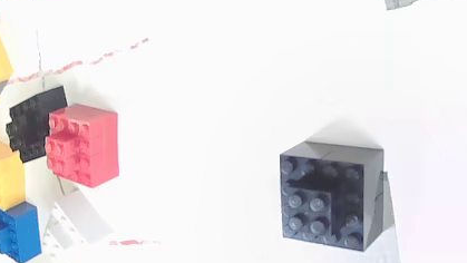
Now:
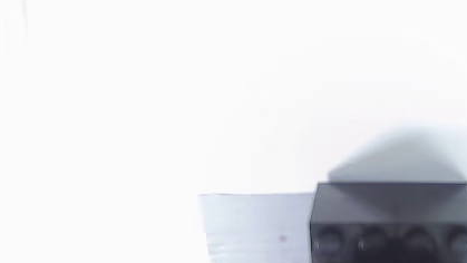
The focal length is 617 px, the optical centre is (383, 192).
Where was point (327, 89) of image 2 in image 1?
[331, 114]
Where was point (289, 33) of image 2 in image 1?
[309, 83]
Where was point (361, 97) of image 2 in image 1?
[349, 118]
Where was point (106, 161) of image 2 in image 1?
[216, 158]
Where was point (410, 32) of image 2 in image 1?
[370, 79]
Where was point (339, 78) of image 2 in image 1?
[336, 107]
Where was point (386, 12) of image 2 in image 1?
[356, 69]
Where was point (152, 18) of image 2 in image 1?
[238, 76]
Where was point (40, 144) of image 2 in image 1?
[177, 148]
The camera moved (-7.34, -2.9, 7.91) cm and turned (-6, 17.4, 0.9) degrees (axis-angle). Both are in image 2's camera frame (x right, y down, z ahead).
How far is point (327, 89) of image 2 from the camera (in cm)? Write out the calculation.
Same point in image 1: (331, 114)
Lens distortion: small
Corrected for the turn = (331, 114) rotated by (6, -17.4, -0.9) degrees = (126, 40)
Shift in x = 126 - 327 = -201 px
Pixels from centre = 126 - 383 = -257 px
Depth = (focal length * move right - pixels from centre * move ahead) / shift = (617 * (-7.34) - (-257) * 7.91) / (-201) = (-4528.78 - (-2032.87)) / (-201) = -2495.91 / (-201) = 12.4 cm
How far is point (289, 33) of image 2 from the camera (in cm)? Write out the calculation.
Same point in image 1: (309, 83)
Lens distortion: too large to triangulate
Estimated depth: about 11.9 cm
